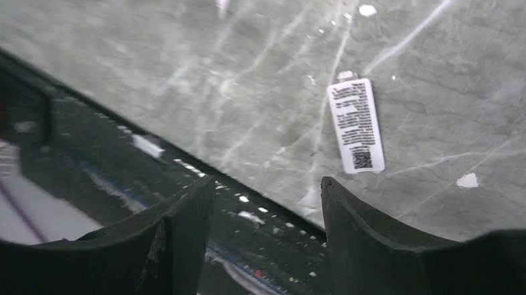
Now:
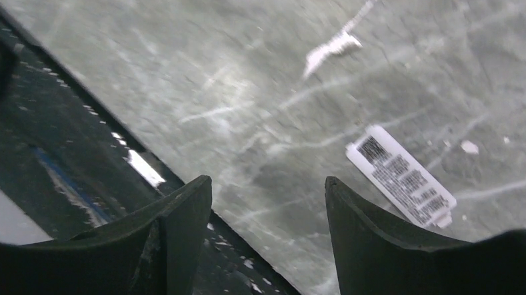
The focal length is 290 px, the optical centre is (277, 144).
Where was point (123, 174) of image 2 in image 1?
[136, 157]
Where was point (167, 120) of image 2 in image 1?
[148, 99]
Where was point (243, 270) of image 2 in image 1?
[242, 206]
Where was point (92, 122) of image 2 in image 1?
[105, 124]
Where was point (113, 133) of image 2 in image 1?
[119, 126]
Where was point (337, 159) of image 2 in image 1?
[270, 72]
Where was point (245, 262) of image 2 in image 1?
[241, 198]
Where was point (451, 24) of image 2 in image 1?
out of view
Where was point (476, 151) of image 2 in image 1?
[374, 10]
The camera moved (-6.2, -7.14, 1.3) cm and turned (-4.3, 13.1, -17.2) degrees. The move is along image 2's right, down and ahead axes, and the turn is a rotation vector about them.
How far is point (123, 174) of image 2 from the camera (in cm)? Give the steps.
In image 1: (136, 157)
Lens distortion: small
Corrected for the turn = (136, 157) rotated by (4.3, -13.1, 17.2) degrees = (48, 76)
Shift in y = 76 - 174 = -98 px
Pixels from centre = 76 - 144 = -68 px
Depth = (focal length · move down - pixels from centre · move ahead) / shift = (290 · (-7.14) - (-68) · 1.3) / (-98) = (-2070.6 - (-88.4)) / (-98) = -1982.2 / (-98) = 20.2 cm
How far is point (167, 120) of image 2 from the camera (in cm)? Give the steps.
In image 1: (148, 99)
Lens distortion: small
Corrected for the turn = (148, 99) rotated by (4.3, -13.1, 17.2) degrees = (82, 16)
Shift in y = 16 - 120 = -104 px
Pixels from centre = 16 - 144 = -128 px
Depth = (focal length · move down - pixels from centre · move ahead) / shift = (290 · (-7.14) - (-128) · 1.3) / (-104) = (-2070.6 - (-166.4)) / (-104) = -1904.2 / (-104) = 18.3 cm
